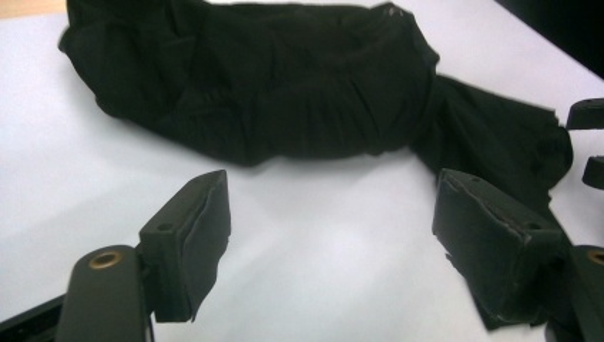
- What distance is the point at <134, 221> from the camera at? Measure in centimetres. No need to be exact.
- 16 centimetres
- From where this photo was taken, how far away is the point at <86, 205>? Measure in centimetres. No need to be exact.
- 16 centimetres
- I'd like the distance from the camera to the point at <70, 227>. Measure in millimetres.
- 155 millimetres
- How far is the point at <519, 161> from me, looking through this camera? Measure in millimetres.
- 233 millimetres
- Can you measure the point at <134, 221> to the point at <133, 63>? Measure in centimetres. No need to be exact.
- 10 centimetres
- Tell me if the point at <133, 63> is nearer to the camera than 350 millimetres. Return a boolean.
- true
